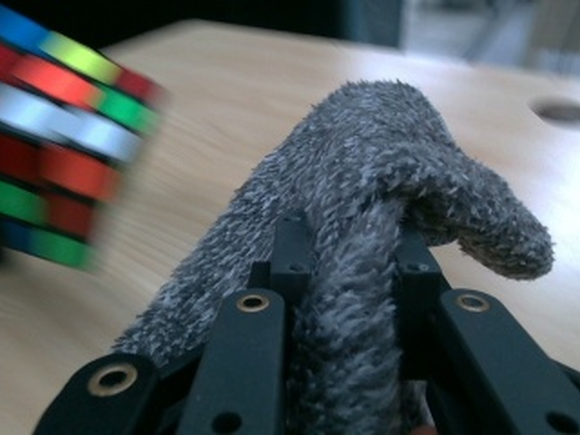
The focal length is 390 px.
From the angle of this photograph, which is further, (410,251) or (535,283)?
(535,283)

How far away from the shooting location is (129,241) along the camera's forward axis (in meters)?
0.253

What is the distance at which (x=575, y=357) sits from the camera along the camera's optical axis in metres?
0.166

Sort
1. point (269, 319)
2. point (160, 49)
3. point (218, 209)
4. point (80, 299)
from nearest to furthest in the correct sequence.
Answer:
point (269, 319) → point (80, 299) → point (218, 209) → point (160, 49)

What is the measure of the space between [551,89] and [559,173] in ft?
0.489

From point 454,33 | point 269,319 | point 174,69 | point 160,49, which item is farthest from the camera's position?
point 454,33

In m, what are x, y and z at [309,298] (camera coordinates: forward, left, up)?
(0.074, -0.004, -0.015)

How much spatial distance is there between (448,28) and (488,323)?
9.820ft

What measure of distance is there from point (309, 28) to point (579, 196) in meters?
1.301

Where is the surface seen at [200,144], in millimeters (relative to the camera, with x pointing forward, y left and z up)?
(342, 77, 63)

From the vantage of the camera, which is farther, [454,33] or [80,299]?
[454,33]

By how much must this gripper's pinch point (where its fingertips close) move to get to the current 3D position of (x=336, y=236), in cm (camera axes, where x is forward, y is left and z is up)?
(-3.3, 0.4, 0.5)

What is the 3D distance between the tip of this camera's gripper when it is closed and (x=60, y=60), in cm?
11.6

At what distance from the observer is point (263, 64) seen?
1.566 feet

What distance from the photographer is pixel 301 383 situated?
2.73 inches

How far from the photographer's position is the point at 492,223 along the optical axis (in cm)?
9.2

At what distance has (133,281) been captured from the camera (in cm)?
22.6

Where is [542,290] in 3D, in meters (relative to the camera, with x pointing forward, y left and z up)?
(0.194, -0.129, -0.037)

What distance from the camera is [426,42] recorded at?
2392 millimetres

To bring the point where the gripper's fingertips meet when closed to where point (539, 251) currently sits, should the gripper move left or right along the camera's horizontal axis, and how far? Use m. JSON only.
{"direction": "right", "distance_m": 0.051}

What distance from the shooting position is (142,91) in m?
0.150

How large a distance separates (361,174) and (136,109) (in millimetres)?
100

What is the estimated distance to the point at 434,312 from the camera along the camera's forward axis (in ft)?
0.242

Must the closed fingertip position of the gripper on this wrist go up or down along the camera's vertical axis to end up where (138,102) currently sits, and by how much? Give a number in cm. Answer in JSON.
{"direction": "up", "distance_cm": 5.1}

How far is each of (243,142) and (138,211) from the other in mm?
107
